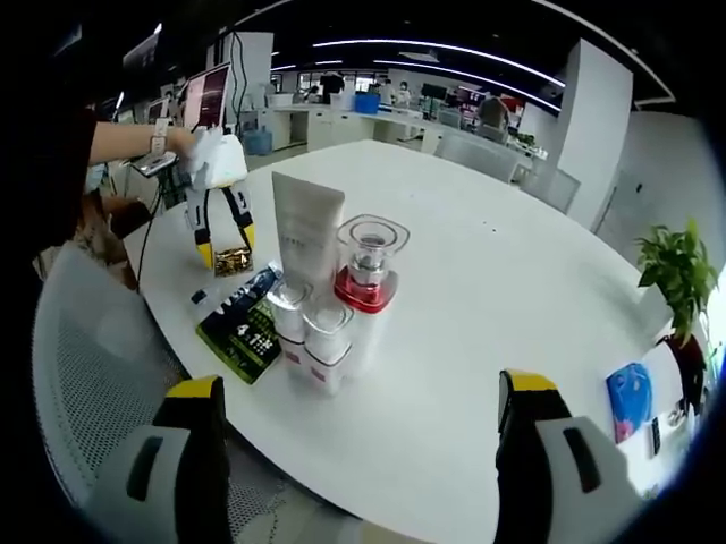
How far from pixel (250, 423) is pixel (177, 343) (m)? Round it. 0.14
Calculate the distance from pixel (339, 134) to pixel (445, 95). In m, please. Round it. 3.17
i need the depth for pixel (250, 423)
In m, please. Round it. 0.18
